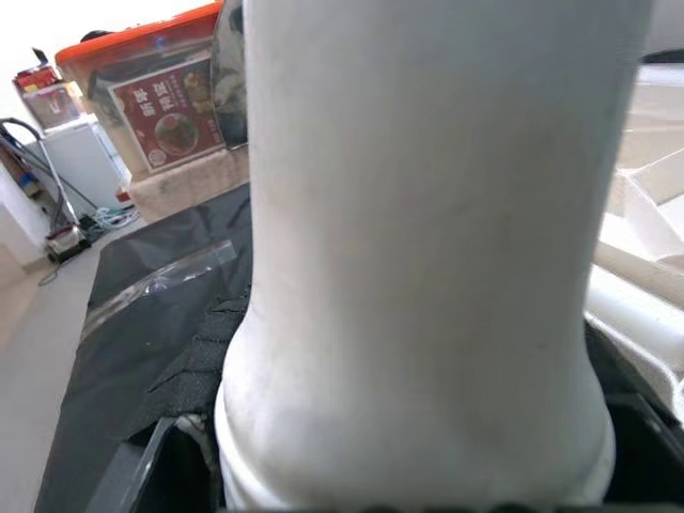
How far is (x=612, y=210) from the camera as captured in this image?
0.308m

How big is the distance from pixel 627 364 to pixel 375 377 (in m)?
0.046

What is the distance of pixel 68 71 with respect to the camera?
0.851 metres

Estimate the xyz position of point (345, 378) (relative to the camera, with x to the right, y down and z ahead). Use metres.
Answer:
(0.000, 0.016, 0.057)

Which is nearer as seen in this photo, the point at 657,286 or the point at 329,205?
the point at 329,205

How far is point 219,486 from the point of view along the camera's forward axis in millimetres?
68

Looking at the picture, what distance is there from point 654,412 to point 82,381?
1.236ft

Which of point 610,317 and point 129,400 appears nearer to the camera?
point 610,317

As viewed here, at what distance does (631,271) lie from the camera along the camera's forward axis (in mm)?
230

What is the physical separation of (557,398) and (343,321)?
3.2 centimetres

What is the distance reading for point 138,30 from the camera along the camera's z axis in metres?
0.858

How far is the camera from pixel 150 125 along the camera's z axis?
91.6 centimetres

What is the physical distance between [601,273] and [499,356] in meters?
0.217

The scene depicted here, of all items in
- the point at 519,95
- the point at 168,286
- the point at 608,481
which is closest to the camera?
the point at 519,95

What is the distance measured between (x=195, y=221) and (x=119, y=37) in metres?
0.527

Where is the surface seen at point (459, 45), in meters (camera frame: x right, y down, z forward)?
(0.011, -0.021, 0.043)

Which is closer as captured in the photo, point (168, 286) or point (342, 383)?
point (342, 383)

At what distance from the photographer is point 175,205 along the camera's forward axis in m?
0.956

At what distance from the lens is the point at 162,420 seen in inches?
2.56

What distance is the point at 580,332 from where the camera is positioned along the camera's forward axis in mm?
63

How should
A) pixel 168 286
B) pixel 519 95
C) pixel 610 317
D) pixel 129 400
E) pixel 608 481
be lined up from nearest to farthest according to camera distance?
pixel 519 95
pixel 608 481
pixel 610 317
pixel 129 400
pixel 168 286

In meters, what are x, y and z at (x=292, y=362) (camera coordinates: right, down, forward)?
(-0.007, 0.014, 0.060)

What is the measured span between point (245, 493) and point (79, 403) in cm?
31.6
